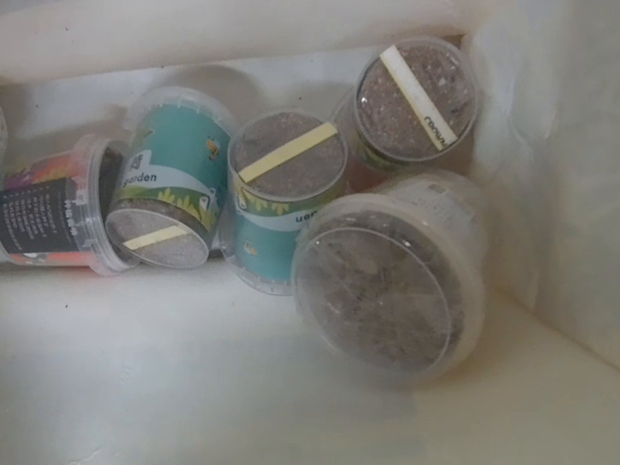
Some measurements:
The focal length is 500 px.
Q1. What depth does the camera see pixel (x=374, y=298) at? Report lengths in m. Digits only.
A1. 0.211

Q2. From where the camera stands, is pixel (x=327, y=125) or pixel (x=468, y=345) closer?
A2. pixel (x=468, y=345)

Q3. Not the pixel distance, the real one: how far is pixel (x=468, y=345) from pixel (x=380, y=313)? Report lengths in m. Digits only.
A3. 0.033

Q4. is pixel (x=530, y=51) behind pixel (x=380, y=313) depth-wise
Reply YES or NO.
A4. YES

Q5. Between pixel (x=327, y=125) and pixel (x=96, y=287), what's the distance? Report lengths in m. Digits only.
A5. 0.148

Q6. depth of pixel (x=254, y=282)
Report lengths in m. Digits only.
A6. 0.261

